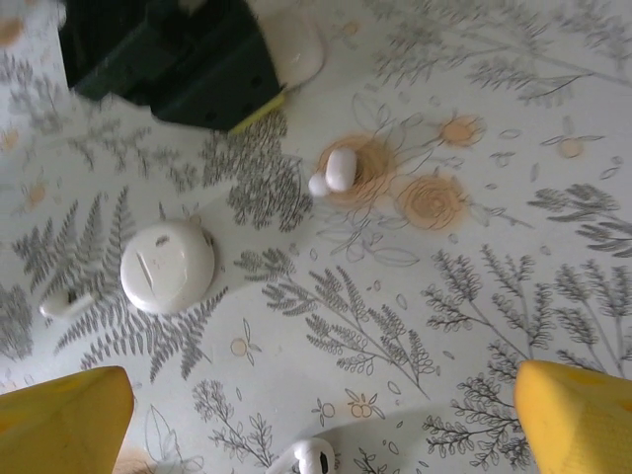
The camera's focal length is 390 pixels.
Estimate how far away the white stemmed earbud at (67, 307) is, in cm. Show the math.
Physical span ≈ 1.6 cm
Edges: (67, 290), (67, 317)
Span in the image = 317 - 290 = 27 px
Distance from the camera = focal length · physical span / span in the image = 390 · 1.6 / 27 = 23.1 cm
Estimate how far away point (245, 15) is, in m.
0.147
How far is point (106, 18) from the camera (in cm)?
13.5
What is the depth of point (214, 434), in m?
0.180
